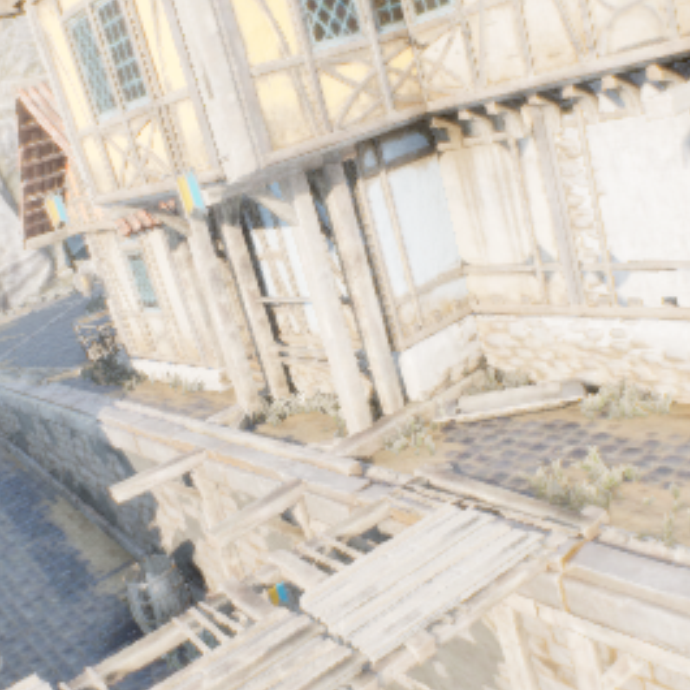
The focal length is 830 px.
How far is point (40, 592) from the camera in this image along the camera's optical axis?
16.1 metres

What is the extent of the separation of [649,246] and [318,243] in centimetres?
391

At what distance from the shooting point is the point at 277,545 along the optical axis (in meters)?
11.9

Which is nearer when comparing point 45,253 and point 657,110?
point 657,110

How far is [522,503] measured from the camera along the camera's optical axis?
8.60 meters

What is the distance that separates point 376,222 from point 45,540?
11.2 meters

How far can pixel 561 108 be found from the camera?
1021 centimetres

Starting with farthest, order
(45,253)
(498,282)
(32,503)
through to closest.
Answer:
(45,253) → (32,503) → (498,282)

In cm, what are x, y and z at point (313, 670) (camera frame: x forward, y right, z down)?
(681, -28, 264)

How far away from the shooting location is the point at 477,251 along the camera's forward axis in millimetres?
12038

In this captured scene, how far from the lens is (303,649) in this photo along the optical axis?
712 cm

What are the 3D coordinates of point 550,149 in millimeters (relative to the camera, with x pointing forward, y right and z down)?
(10481, 2484, -2410)

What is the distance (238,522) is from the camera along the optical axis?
992 cm

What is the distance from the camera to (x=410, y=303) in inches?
462

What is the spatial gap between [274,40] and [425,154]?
10.4ft

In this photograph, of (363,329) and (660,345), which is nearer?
(660,345)

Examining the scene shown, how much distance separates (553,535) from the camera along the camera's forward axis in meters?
8.05

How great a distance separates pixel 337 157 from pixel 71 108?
411 cm

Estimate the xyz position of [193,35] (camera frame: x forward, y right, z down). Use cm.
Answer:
(874, -164, -332)

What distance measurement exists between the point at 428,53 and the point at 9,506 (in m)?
14.5

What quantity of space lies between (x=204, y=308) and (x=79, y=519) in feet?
21.4

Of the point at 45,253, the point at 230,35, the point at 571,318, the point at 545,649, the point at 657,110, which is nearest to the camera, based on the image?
the point at 657,110

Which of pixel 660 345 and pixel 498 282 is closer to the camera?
pixel 660 345
